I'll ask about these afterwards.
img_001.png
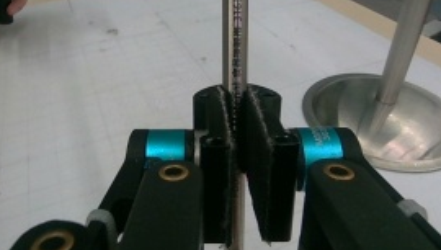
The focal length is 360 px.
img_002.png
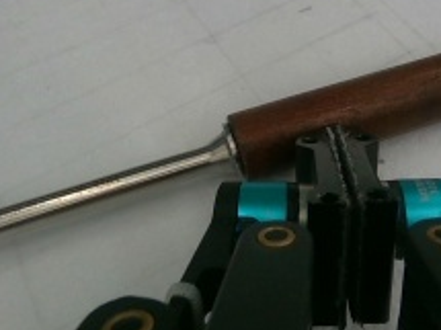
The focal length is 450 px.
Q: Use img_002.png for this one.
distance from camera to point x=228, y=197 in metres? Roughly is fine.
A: Roughly 0.08 m from the viewpoint.
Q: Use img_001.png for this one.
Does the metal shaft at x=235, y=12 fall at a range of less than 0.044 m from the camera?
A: no
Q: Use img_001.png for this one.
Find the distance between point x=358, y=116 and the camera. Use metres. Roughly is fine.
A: Estimated at 0.34 m.
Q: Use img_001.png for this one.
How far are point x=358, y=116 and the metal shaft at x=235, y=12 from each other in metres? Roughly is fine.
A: Best guess: 0.28 m.
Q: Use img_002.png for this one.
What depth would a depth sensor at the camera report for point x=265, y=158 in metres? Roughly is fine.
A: 0.10 m from the camera.
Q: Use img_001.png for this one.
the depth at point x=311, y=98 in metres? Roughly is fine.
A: About 0.37 m from the camera.
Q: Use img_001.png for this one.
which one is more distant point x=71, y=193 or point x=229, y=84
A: That would be point x=71, y=193.
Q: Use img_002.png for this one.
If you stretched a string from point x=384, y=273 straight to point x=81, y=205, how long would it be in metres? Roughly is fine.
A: I'd say 0.07 m.
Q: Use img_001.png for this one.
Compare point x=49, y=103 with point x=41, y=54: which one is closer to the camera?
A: I'd say point x=49, y=103.
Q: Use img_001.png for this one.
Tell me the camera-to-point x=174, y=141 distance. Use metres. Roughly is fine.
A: Roughly 0.09 m.
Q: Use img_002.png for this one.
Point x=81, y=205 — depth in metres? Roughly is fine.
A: Depth: 0.11 m.
